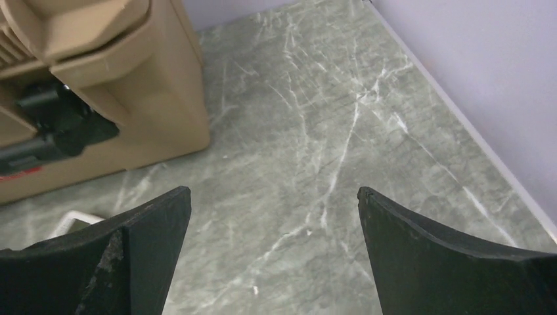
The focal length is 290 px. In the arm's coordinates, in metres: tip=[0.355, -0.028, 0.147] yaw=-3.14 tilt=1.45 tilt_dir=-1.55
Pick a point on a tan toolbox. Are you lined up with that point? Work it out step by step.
Tan toolbox: pixel (115, 48)
Going straight down, the gripper lands at: (303, 257)
Error right in the picture ≈ -0.105 m
Error up in the picture ≈ 0.099 m
Picture right, in the arm's axes = (cos(yaw), sin(yaw)) = (cos(-3.14), sin(-3.14)) = (-1.000, -0.002)
Picture up, in the arm's axes = (-sin(yaw), cos(yaw)) = (0.002, -1.000)
Move = error right × picture right + error up × picture up = -0.105 × (-1.000, -0.002) + 0.099 × (0.002, -1.000) = (0.105, -0.099) m
Target = tip + move = (0.355, -0.028) + (0.105, -0.099) = (0.460, -0.127) m
Distance to move = √(0.105² + (-0.099)²) = 0.144 m
Lined up (within 0.02 m)? 0.144 ≥ 0.02, so no
